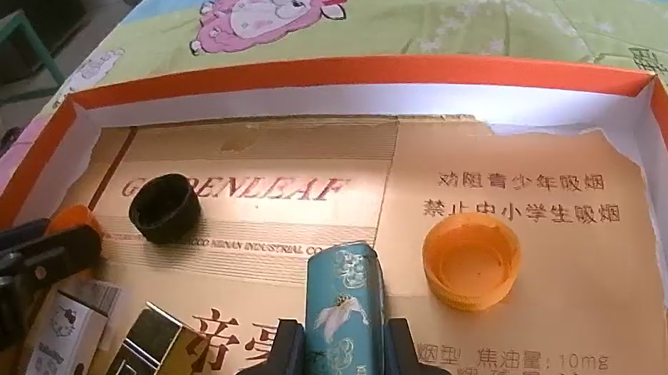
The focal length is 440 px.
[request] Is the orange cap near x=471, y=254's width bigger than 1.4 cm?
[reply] Yes
